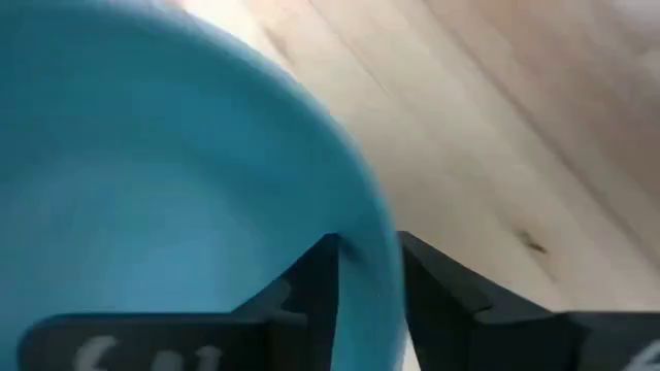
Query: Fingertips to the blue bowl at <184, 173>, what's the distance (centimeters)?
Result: 7.6
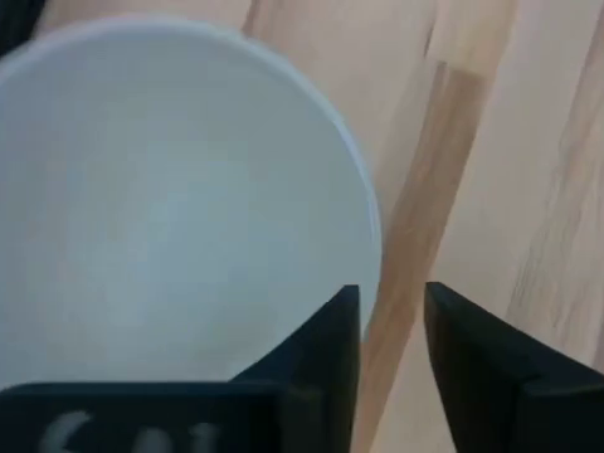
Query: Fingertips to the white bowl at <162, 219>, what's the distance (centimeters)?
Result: 11.6
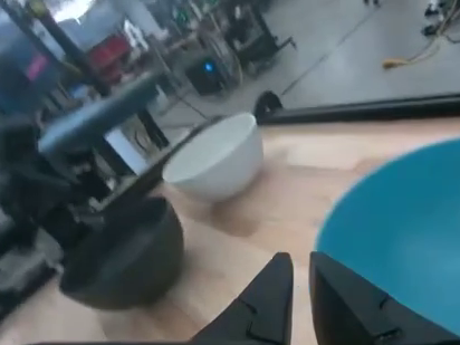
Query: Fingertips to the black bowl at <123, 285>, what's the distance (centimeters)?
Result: 29.0
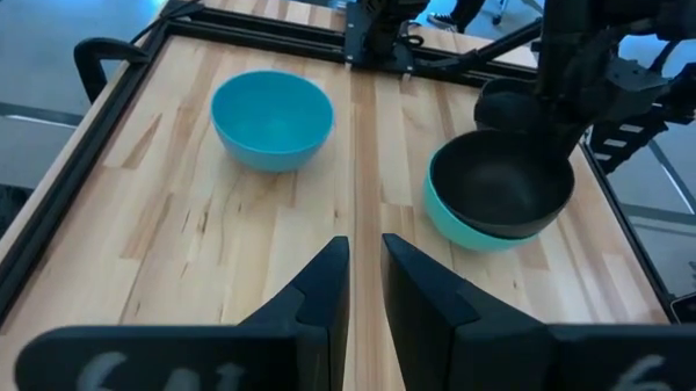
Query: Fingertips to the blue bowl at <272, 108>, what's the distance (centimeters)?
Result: 44.2
